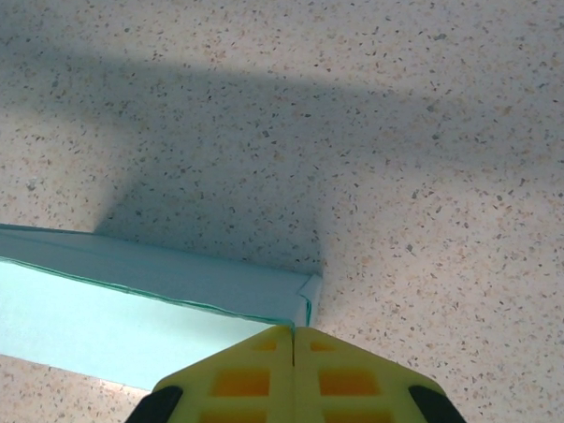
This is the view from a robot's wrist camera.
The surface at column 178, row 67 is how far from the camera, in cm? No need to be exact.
Its depth is about 24 cm.
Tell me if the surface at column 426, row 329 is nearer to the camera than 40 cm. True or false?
true
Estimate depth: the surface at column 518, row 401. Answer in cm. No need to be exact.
Around 20 cm.
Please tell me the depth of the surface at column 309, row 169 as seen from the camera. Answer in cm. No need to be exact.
23 cm from the camera.
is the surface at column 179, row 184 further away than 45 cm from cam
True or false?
false
